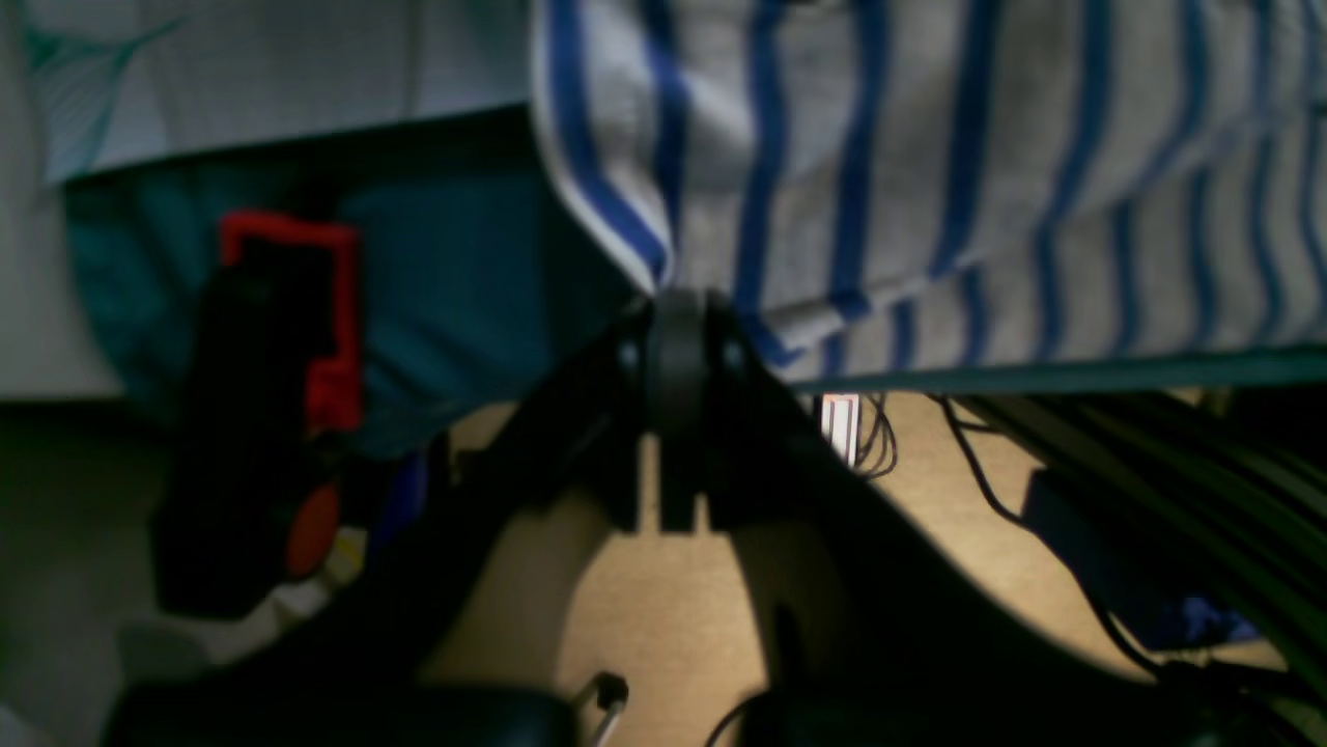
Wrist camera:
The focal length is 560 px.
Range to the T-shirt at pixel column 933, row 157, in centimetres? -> The T-shirt at pixel column 933, row 157 sits about 13.3cm away.
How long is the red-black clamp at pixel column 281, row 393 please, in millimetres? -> It measures roughly 95mm.
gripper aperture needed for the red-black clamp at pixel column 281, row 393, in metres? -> Best guess: 0.044m.
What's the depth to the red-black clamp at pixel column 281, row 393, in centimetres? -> The depth is 13.2cm.
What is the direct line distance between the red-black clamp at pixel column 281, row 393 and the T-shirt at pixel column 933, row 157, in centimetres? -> Around 16.4cm.
